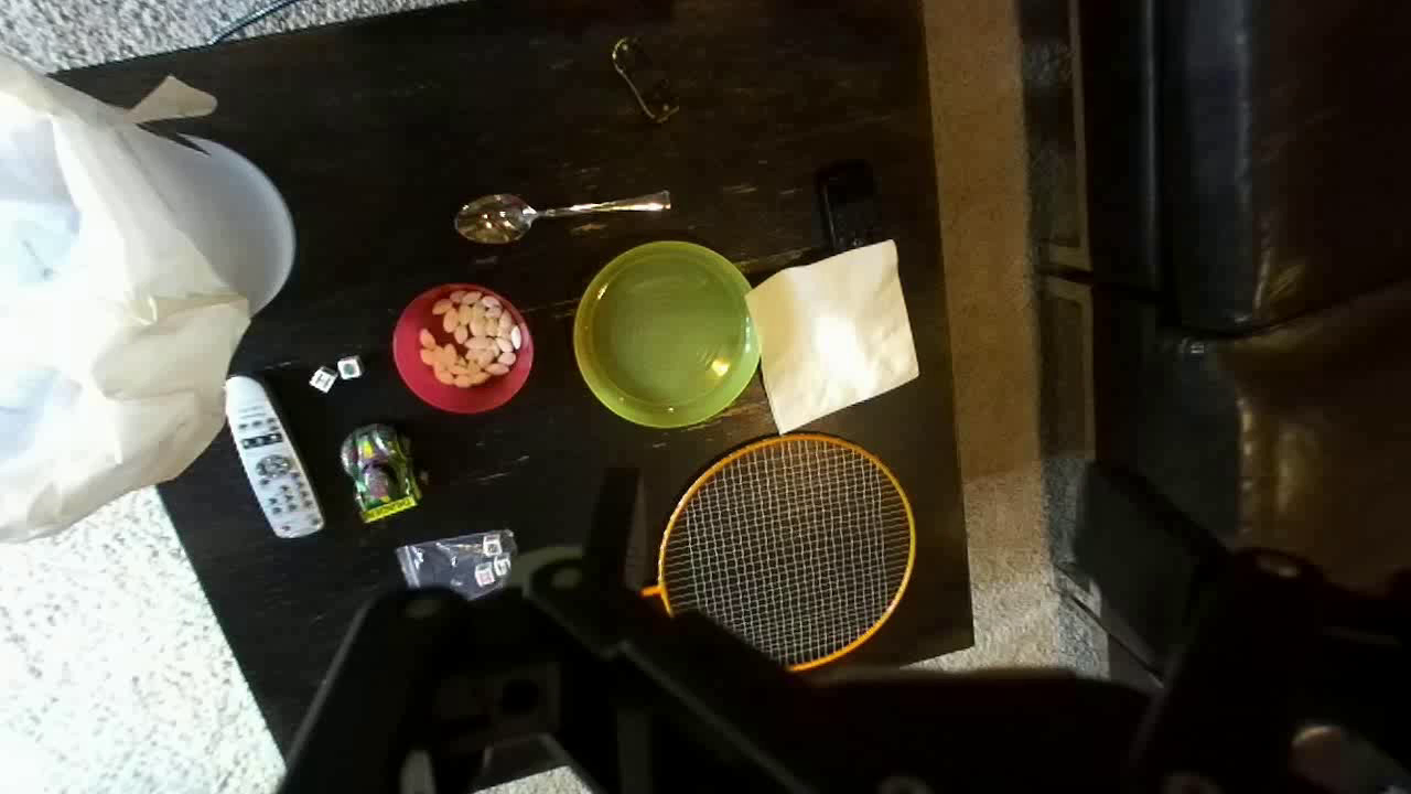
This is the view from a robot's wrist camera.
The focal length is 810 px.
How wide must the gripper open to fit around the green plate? 7.0 in
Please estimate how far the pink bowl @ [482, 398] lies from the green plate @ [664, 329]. 7.4 in
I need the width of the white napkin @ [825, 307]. 6.0 in
